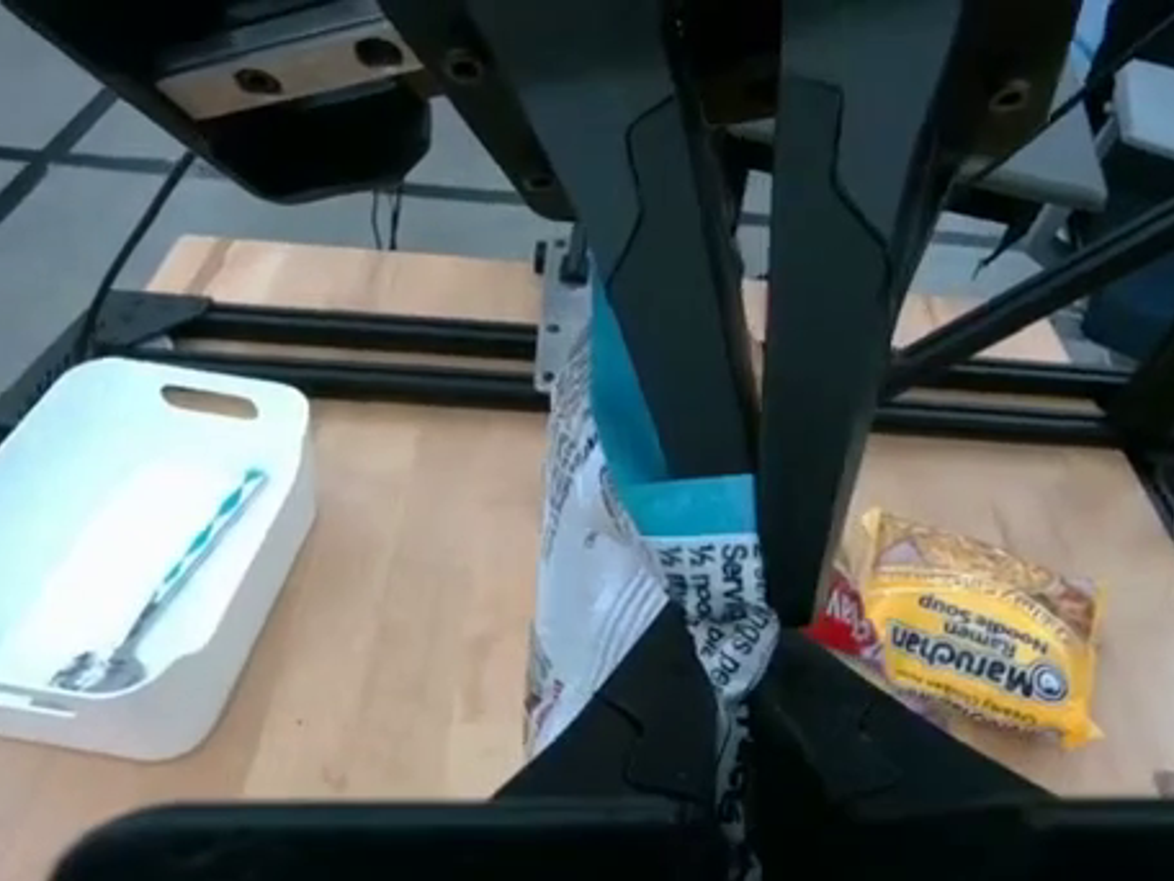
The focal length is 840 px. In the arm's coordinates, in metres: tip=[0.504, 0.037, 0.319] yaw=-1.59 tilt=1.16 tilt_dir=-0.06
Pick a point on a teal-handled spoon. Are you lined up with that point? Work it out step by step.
Teal-handled spoon: at (168, 588)
Where the gripper would land if lowered straight down: (701, 618)
Error right in the image ≈ -0.232 m
Error up in the image ≈ 0.217 m
Image right, in the arm's axes = (cos(yaw), sin(yaw)) = (cos(-1.59), sin(-1.59)) = (-0.019, -1.000)
Image up, in the arm's axes = (-sin(yaw), cos(yaw)) = (1.000, -0.019)
Move = error right × image right + error up × image up = -0.232 × (-0.019, -1.000) + 0.217 × (1.000, -0.019) = (0.221, 0.228) m
Target = tip + move = (0.504, 0.037) + (0.221, 0.228) = (0.725, 0.265) m
Distance to move = √(0.221² + 0.228²) = 0.318 m
Lined up (within 0.02 m)? 0.318 ≥ 0.02, so no
